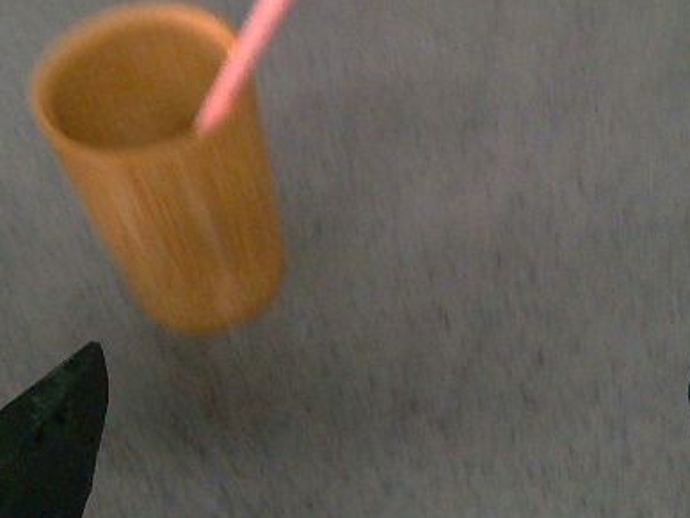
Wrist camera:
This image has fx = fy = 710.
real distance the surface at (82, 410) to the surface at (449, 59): 45.1 cm
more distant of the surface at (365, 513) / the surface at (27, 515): the surface at (365, 513)
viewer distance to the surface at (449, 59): 49.8 cm
